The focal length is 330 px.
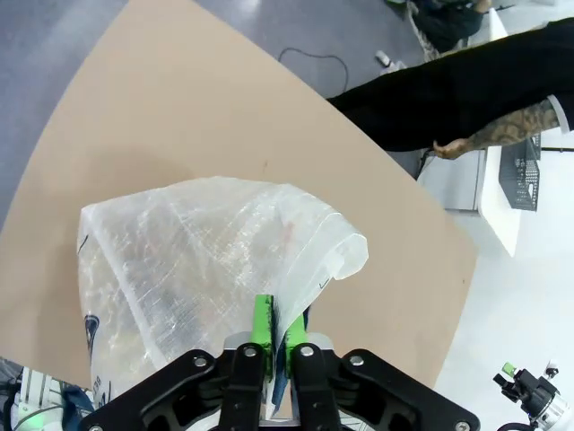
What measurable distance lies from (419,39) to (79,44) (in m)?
2.424

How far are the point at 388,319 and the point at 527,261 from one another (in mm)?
1139

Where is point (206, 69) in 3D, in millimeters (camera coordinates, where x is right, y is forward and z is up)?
(-124, 460, 234)

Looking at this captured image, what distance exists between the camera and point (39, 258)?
1.103 feet

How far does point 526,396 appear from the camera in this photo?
1.750 ft

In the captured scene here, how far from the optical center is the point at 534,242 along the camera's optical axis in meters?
1.326

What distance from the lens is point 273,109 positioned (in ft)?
1.727

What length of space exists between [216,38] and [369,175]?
398 millimetres

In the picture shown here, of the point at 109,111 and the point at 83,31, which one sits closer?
the point at 109,111

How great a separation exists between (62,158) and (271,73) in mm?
361

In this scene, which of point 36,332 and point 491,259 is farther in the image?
point 491,259

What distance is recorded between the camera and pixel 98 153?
1.258ft

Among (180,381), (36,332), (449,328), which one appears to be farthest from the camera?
(449,328)

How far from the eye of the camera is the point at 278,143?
0.535 meters

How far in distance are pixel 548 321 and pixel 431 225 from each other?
0.955 meters

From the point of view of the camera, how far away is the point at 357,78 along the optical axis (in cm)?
190.6

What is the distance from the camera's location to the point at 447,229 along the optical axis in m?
0.838

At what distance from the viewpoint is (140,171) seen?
1.368 feet

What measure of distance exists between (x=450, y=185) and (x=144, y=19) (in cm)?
211.8

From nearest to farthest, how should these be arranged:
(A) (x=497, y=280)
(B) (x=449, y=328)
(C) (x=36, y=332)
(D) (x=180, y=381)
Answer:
(D) (x=180, y=381) < (C) (x=36, y=332) < (B) (x=449, y=328) < (A) (x=497, y=280)

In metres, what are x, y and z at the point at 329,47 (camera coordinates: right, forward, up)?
(0.260, 1.776, 1.047)

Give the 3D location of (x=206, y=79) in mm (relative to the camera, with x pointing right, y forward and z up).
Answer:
(-123, 462, 217)

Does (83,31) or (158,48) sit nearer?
(158,48)
